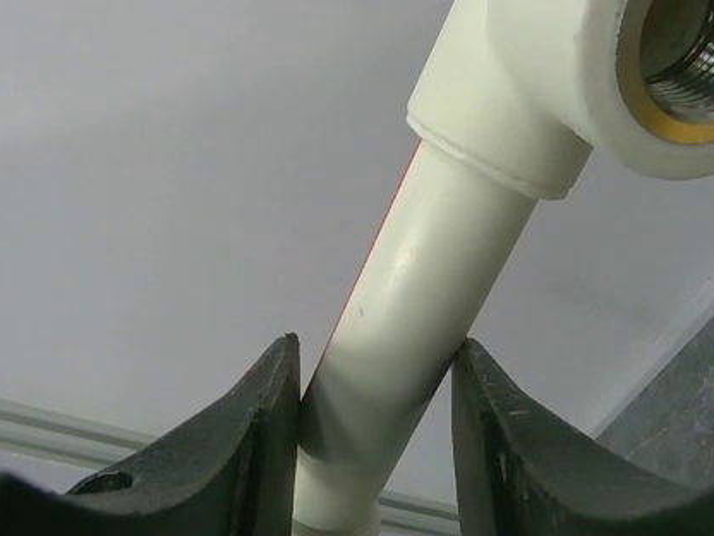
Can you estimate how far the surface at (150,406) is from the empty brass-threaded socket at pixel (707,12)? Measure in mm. approx. 612 mm
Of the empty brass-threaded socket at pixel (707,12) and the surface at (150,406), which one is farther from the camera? the surface at (150,406)
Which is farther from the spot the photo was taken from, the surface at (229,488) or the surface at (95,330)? the surface at (95,330)
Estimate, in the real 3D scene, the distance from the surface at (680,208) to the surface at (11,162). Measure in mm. approx. 502 mm
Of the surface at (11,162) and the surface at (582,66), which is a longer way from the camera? the surface at (11,162)
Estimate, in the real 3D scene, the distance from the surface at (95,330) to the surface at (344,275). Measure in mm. approx. 217 mm
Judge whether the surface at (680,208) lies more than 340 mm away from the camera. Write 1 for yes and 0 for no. 1
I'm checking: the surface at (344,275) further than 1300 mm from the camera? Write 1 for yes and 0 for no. 0
